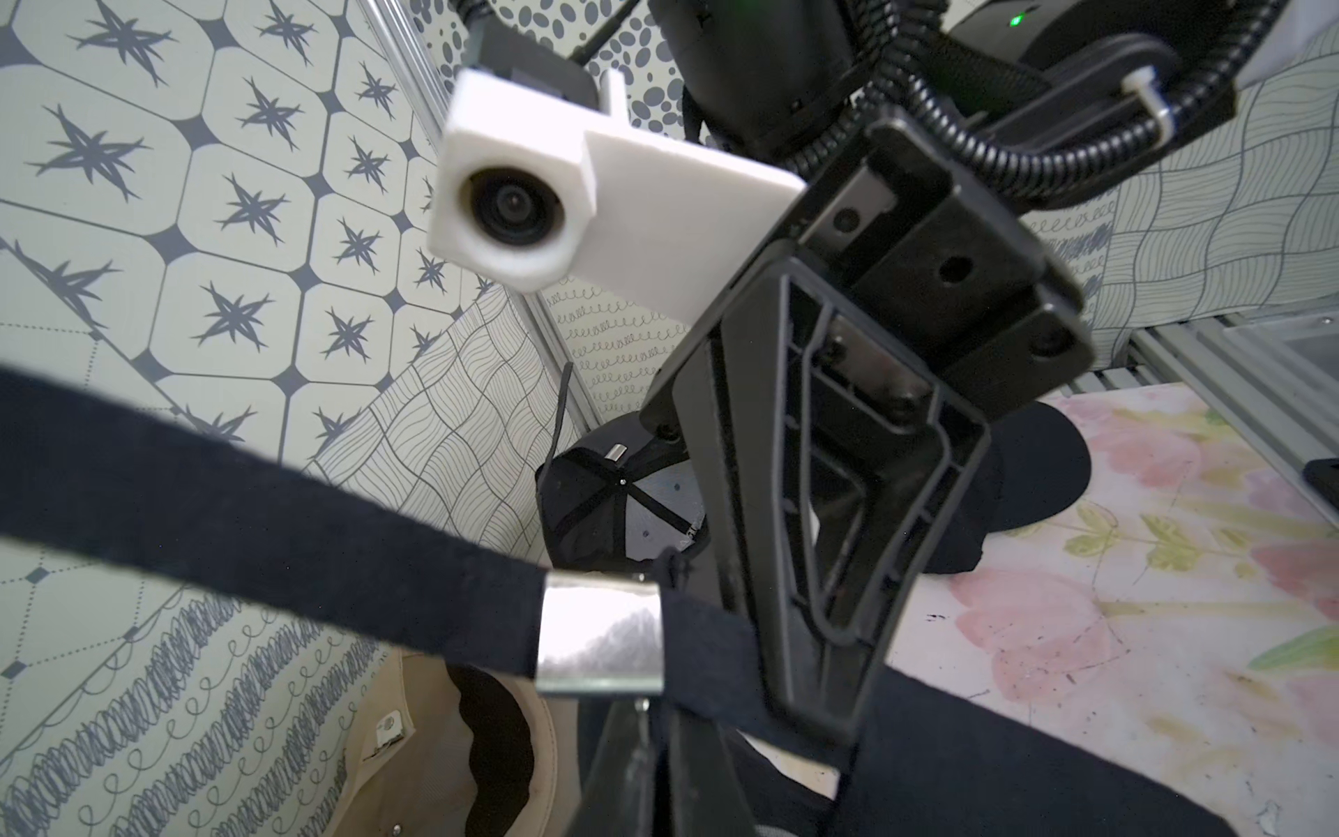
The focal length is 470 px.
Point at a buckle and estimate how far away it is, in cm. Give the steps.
Location: (600, 630)
Edge pixels: (540, 632), (663, 641)
Span in the image = √((663 − 540)² + (641 − 632)²) = 123 px
Real span ≈ 1.9 cm
Distance from the camera = focal length × real span ÷ span in the image = 470 × 1.9 ÷ 123 = 7.3 cm
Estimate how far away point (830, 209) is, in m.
0.106
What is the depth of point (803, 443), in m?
0.091
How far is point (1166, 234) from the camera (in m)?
0.487
